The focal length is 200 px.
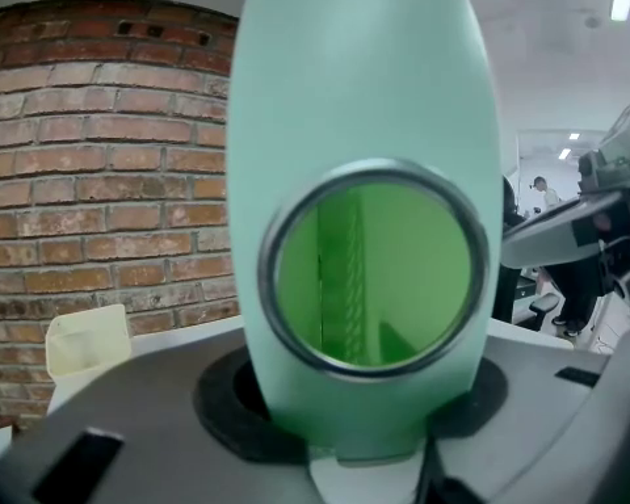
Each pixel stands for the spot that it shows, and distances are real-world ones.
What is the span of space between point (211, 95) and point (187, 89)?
0.056 meters

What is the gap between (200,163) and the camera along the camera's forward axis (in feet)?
1.236

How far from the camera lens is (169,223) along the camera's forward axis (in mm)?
378

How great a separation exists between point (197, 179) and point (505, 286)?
97.3cm

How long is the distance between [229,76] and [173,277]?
0.463 metres

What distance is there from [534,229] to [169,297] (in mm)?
586

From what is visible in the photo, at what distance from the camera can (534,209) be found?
2.549 m

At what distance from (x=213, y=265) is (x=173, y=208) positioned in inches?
5.98

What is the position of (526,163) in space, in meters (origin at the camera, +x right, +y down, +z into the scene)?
(4.317, -1.695, 2.404)

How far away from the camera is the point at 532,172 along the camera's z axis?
2.392 meters

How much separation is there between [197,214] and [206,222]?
0.026 metres

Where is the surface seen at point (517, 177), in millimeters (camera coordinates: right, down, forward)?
(3890, -1322, 2450)

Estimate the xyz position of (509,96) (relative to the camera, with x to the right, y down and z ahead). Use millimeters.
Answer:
(2403, -1907, 1269)

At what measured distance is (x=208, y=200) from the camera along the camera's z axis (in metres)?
0.408

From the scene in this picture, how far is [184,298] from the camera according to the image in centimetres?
42.6

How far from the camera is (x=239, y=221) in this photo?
0.203 feet

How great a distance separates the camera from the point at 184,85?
30.3cm

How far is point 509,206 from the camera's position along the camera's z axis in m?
0.456
